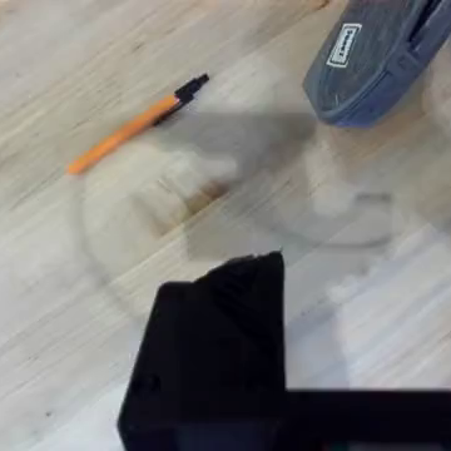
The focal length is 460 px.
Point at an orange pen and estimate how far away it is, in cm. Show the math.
Position in the image: (171, 104)
Edge pixels: (68, 172), (208, 79)
Size in pixels = √((208 − 68)² + (172 − 79)²) = 168 px
Physical size ≈ 14.7 cm
Distance = focal length × physical size / size in pixels = 460 × 14.7 / 168 = 40.2 cm
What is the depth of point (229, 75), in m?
0.411
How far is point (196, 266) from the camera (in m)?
0.425
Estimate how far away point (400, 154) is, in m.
0.444
